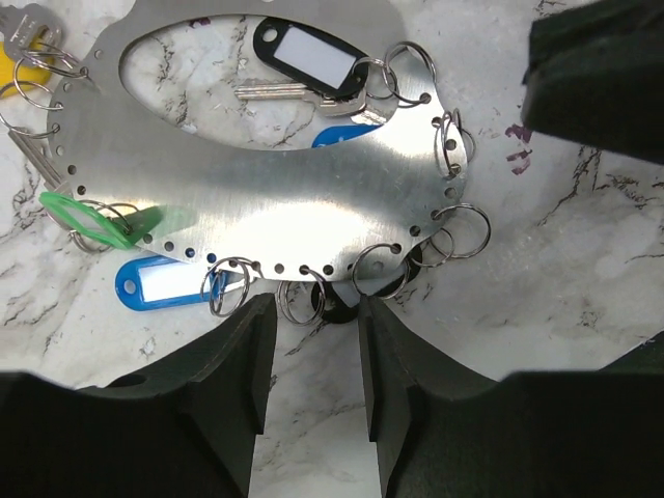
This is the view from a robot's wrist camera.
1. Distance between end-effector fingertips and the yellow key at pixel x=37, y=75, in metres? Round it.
about 0.16 metres
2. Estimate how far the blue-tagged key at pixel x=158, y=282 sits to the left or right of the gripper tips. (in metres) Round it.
left 0.07 metres
